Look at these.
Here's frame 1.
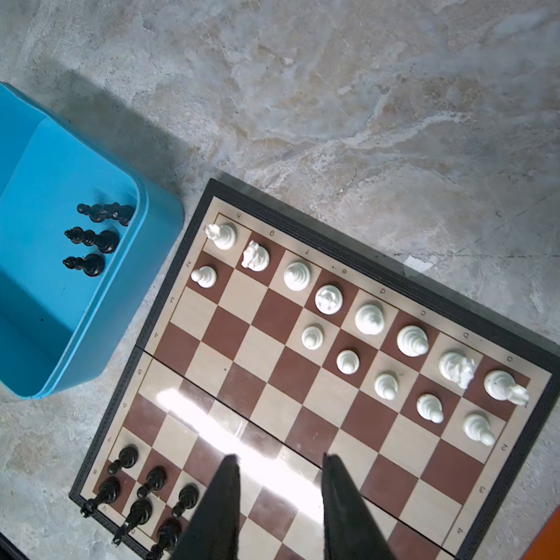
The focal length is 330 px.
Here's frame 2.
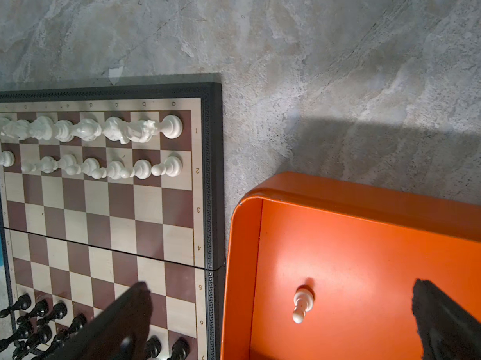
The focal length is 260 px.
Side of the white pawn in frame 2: left.
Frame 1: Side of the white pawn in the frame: right.
